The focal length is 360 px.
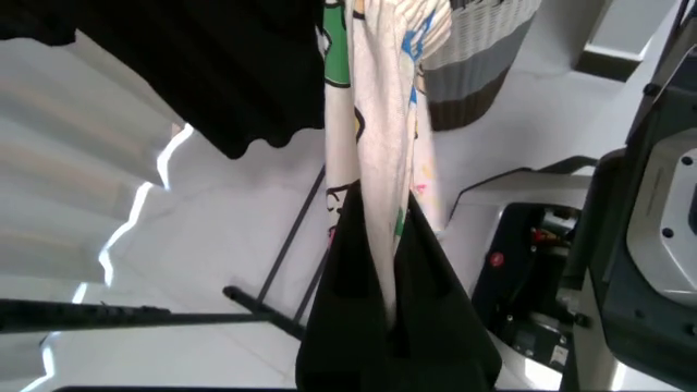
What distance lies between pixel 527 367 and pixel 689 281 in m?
0.53

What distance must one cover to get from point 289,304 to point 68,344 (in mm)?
828

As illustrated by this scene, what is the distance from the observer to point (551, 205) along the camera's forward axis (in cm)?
76.4

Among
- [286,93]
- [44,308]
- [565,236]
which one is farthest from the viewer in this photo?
[565,236]

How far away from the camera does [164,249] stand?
1.26 metres

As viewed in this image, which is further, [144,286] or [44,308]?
[144,286]

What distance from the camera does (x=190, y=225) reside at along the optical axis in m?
1.27

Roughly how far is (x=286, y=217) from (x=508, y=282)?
0.71m

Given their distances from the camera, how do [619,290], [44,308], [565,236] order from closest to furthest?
[619,290] < [44,308] < [565,236]

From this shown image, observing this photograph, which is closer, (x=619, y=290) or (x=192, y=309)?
(x=619, y=290)

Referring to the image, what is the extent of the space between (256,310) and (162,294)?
38.1 cm

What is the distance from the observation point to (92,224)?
47.67 inches

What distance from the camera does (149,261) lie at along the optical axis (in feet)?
4.14

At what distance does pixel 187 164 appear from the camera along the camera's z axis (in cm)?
134.5

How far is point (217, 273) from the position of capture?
1186mm

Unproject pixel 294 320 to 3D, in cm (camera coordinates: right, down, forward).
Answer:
(-15.2, 37.1, 106.4)

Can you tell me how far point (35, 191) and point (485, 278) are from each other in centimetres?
124.0

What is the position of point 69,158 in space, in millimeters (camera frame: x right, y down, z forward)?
(-842, -120, 1067)

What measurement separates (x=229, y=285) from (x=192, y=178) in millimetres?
444

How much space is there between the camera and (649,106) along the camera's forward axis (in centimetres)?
31.8

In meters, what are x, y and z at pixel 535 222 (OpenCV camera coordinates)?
(0.450, 0.060, 0.834)

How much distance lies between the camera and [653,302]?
0.26 m

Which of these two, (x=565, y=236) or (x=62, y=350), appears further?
(x=62, y=350)
